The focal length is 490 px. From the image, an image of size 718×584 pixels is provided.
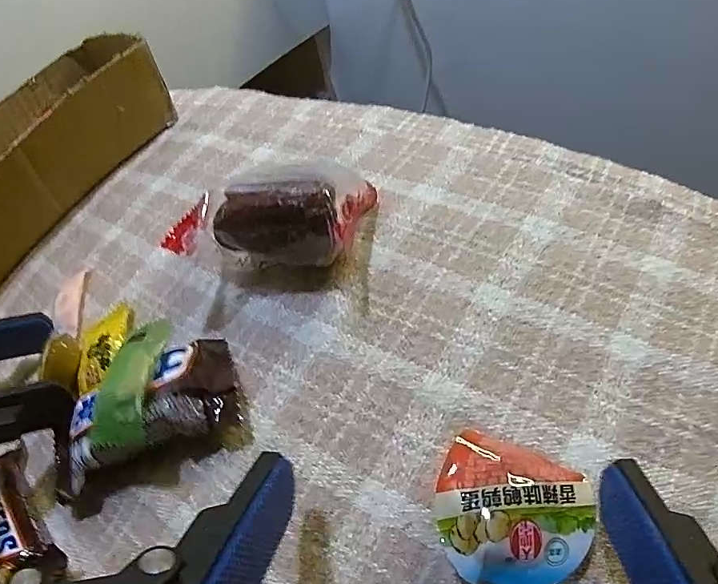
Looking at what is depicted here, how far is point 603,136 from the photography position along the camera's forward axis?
0.571 meters

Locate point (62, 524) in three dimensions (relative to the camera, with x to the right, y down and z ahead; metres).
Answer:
(-0.116, 0.082, 0.146)

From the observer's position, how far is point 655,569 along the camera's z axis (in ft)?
0.220

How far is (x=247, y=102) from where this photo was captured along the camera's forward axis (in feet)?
0.968

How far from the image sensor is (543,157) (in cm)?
20.4

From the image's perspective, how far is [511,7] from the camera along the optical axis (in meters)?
0.524

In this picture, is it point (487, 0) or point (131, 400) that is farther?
point (487, 0)

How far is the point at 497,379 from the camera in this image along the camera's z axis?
0.474 ft

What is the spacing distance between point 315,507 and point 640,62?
1.915ft

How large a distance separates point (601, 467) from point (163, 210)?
0.751 ft

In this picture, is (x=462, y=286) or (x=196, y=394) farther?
(x=462, y=286)

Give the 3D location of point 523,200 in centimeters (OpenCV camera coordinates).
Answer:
(6.5, -3.8, 18.8)

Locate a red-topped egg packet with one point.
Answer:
(511,525)

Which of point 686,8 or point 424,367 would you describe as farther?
point 686,8

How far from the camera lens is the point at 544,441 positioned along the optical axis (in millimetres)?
129

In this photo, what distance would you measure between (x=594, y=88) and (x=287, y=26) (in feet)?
1.426

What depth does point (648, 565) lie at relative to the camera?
70 millimetres

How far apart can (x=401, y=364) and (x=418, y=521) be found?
0.166ft
